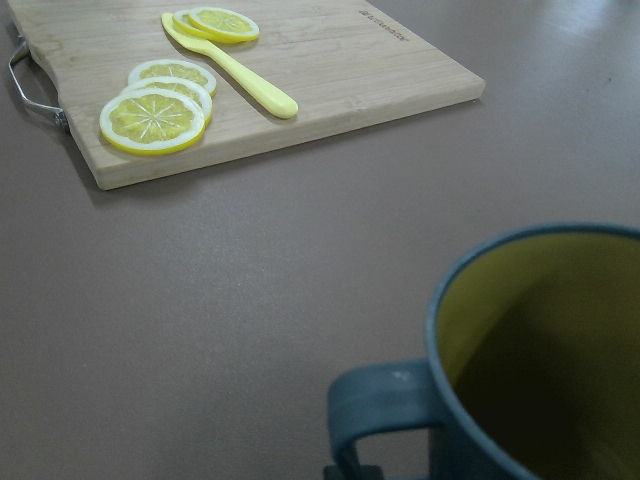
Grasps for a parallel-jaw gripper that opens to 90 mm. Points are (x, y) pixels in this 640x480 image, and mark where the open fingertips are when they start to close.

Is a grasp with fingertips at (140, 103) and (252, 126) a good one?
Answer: No

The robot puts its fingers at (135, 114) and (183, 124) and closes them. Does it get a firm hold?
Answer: No

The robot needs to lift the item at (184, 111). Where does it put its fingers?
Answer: [[93, 106], [225, 129]]

